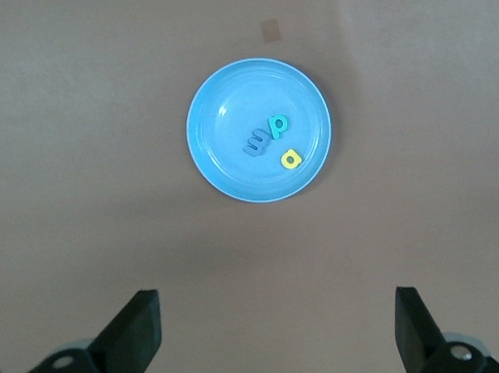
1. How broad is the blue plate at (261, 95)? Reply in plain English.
Somewhere near 0.196m.
